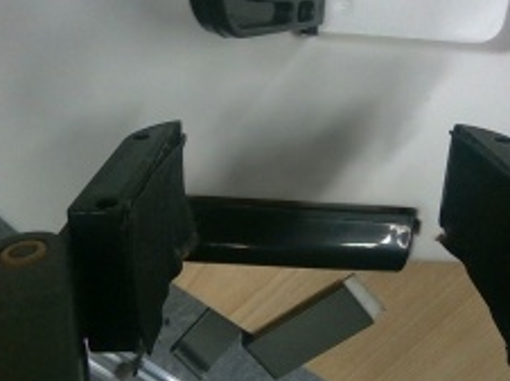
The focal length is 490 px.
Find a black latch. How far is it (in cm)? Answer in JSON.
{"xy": [301, 233], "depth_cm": 13.4}
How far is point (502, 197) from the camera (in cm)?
8.2
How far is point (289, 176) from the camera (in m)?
0.13
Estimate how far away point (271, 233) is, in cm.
13.4
